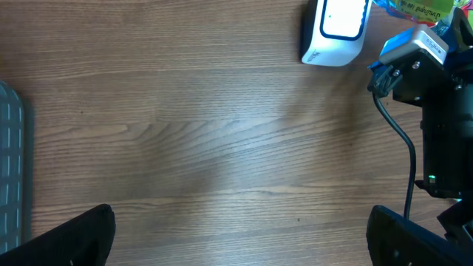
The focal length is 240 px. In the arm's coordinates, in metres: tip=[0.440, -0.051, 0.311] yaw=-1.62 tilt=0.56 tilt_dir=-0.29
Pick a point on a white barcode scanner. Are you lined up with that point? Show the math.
White barcode scanner: pixel (334, 18)
Spot straight below the gripper: (209, 168)
Gap right in the picture ≈ 0.189 m
Gap up in the picture ≈ 0.240 m
Picture right, in the arm's axes = (cos(yaw), sin(yaw)) = (cos(-1.62), sin(-1.62)) = (-0.049, -0.999)
Picture up, in the arm's axes = (-sin(yaw), cos(yaw)) = (0.999, -0.049)
Move = gap right × picture right + gap up × picture up = 0.189 × (-0.049, -0.999) + 0.240 × (0.999, -0.049) = (0.230, -0.201) m
Goal = tip + move = (0.440, -0.051) + (0.230, -0.201) = (0.670, -0.252) m
Distance to move = √(0.230² + (-0.201)²) = 0.305 m
Lined up (within 0.02 m)? 0.305 ≥ 0.02, so no
